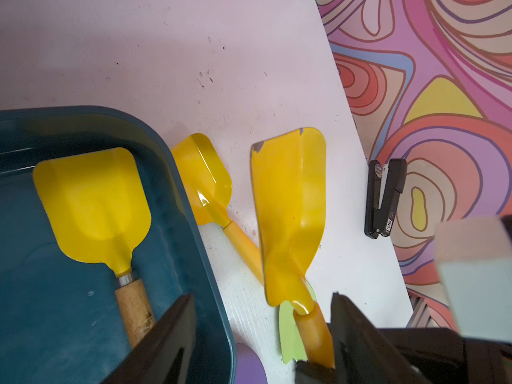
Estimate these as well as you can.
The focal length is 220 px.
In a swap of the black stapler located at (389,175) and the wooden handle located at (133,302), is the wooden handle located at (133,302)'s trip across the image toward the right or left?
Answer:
right
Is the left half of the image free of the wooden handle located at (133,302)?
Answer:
no
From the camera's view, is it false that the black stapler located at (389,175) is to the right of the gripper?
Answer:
no
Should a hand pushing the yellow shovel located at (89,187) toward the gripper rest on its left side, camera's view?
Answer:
yes
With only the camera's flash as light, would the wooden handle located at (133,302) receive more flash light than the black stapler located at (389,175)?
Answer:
yes
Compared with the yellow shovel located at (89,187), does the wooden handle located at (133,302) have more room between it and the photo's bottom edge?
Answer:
no
